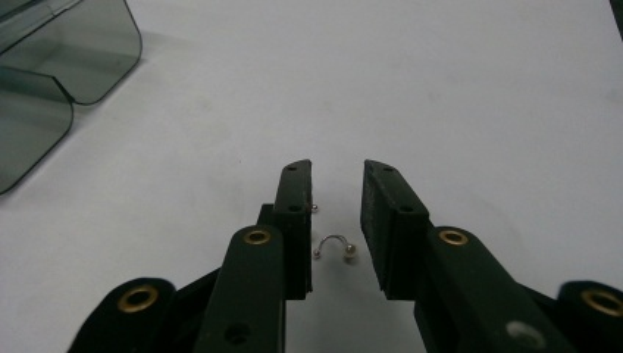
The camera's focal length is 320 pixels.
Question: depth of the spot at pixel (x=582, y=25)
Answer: 20.5cm

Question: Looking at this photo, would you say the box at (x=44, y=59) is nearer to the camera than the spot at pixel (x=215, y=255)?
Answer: no

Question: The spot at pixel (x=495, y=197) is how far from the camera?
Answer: 13.1cm

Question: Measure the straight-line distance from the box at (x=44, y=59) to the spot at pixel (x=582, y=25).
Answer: 33.9cm

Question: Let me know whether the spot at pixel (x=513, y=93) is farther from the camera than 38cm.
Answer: no

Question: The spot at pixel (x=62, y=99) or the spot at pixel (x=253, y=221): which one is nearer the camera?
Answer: the spot at pixel (x=253, y=221)

